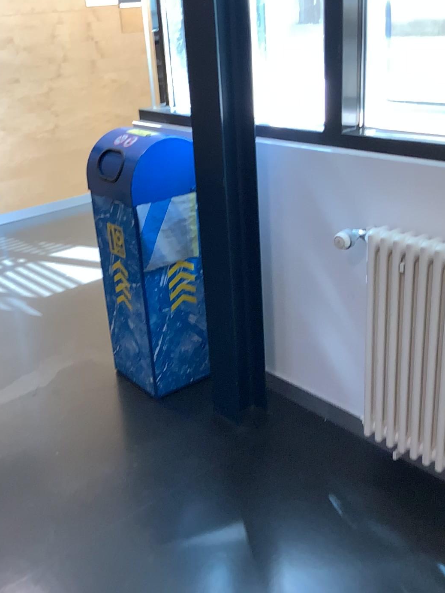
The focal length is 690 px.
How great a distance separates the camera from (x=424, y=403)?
218 cm

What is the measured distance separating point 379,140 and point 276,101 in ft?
1.35

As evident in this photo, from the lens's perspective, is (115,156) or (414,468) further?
(115,156)

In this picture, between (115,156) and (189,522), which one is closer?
(189,522)

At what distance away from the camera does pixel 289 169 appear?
2.47 meters

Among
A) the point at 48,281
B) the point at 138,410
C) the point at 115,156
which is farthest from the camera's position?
the point at 48,281

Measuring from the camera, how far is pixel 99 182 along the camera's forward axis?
2.63 meters

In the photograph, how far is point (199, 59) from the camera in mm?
2244

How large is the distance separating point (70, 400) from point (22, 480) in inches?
21.4

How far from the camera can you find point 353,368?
2485 millimetres

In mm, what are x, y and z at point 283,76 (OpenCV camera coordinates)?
(204, -744, 2300)

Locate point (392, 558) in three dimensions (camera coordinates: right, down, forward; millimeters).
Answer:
(495, 764, 2023)

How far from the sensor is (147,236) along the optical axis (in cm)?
266

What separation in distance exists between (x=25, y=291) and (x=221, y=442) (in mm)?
2071

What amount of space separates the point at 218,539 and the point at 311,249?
3.43 feet

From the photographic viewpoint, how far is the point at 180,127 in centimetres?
292

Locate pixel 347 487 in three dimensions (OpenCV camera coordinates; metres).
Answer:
(0.42, 0.64, 2.32)

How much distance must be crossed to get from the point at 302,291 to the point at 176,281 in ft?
1.75

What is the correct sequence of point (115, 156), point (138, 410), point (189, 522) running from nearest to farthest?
point (189, 522)
point (115, 156)
point (138, 410)

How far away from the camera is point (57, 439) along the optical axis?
268 centimetres

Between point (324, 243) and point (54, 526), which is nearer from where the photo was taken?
point (54, 526)

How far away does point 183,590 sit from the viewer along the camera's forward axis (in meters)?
1.96

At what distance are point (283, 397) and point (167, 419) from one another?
49 cm
